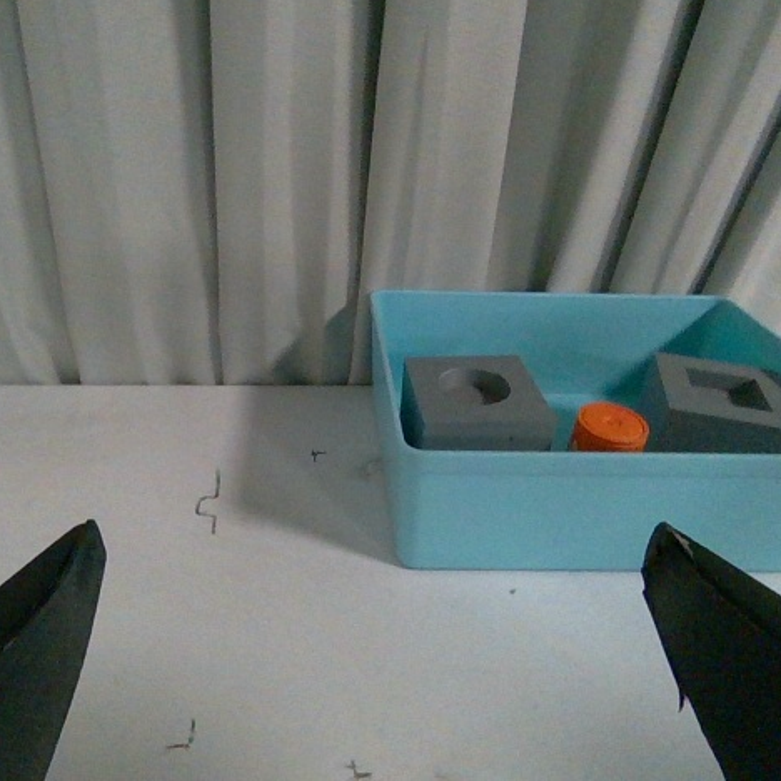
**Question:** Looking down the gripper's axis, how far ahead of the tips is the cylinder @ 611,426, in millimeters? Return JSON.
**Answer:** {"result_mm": 307}

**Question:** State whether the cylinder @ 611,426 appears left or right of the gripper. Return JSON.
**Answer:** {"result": "right"}

